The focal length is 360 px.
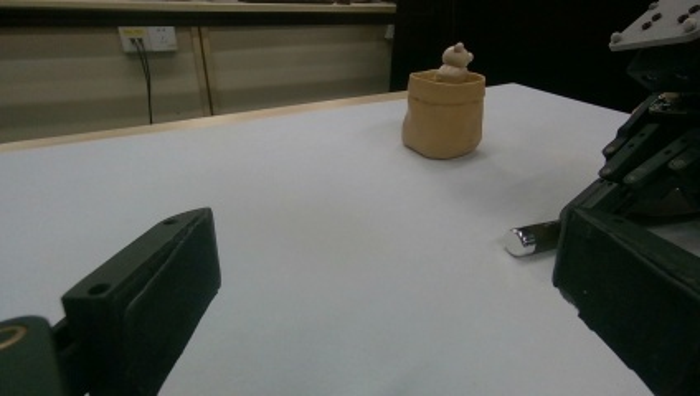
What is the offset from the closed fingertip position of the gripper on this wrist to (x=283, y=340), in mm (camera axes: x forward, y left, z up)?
(63, 43, -63)

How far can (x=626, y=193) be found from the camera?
224 millimetres

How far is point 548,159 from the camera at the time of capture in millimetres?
381

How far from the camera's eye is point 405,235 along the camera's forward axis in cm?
25.6

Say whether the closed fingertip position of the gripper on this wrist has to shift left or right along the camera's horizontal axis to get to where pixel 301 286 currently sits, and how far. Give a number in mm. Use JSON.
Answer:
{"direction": "left", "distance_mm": 38}

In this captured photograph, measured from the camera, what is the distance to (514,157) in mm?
380

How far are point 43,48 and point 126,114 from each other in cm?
28.5

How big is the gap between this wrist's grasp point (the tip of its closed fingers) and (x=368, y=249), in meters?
0.13

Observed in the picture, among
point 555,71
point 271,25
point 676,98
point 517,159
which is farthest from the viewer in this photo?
point 271,25

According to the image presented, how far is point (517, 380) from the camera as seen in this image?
0.16 meters

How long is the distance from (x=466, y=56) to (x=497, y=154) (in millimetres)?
108

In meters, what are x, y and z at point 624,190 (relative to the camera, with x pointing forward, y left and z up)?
(0.224, -0.173, 0.005)

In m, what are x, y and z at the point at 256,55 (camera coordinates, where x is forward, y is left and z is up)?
(1.452, 0.381, 0.583)

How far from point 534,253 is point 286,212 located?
0.18 metres

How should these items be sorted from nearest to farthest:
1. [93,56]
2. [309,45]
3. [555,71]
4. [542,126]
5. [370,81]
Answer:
1. [542,126]
2. [555,71]
3. [93,56]
4. [309,45]
5. [370,81]

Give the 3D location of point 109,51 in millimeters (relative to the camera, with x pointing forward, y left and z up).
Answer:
(1190, 806, 492)

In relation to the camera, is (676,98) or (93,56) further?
(93,56)

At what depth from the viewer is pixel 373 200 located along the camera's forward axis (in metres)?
0.29

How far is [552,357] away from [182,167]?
0.32 metres

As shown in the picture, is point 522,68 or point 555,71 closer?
point 555,71

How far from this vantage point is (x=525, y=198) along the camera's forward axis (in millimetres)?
307

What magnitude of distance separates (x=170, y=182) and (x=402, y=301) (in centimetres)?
22.2

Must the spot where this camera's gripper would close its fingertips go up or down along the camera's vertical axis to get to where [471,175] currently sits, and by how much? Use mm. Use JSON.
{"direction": "up", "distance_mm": 29}

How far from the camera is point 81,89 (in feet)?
3.92

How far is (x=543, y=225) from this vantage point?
23.8cm

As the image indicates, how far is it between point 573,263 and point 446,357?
11.1 cm

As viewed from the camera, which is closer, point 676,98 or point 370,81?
point 676,98
